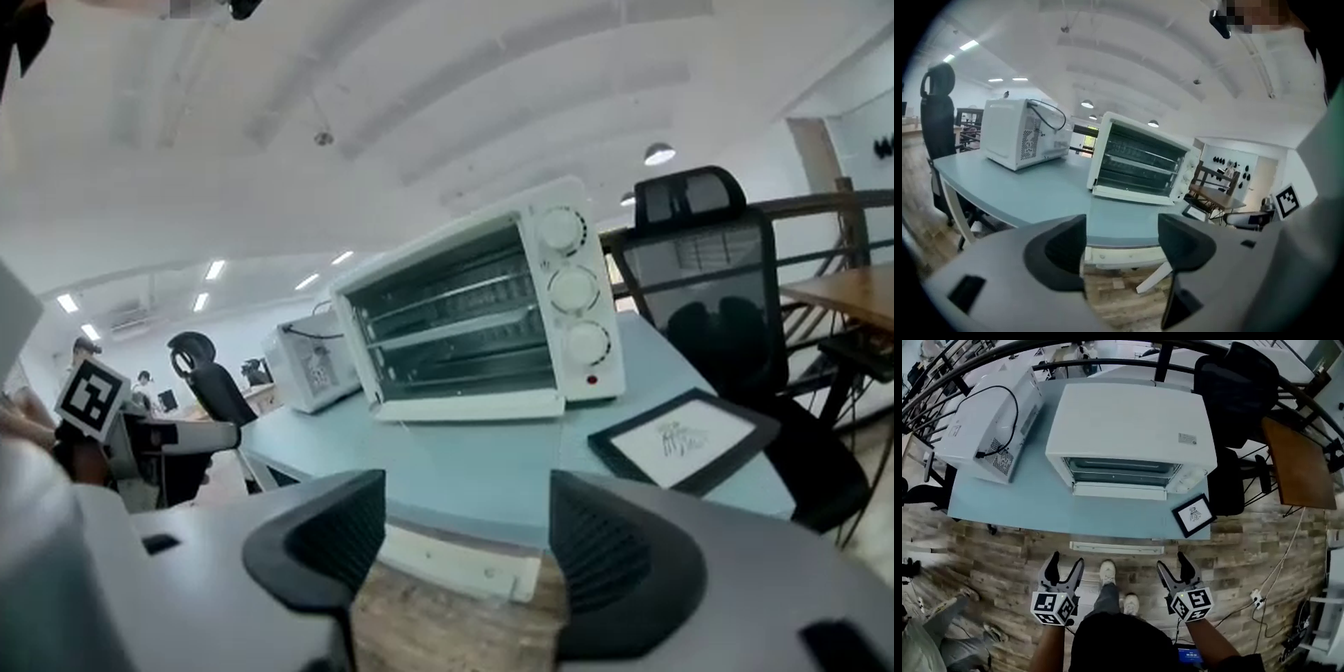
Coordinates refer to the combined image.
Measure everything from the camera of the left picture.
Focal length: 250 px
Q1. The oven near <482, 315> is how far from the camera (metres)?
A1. 0.339

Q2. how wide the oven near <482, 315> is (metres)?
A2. 0.249

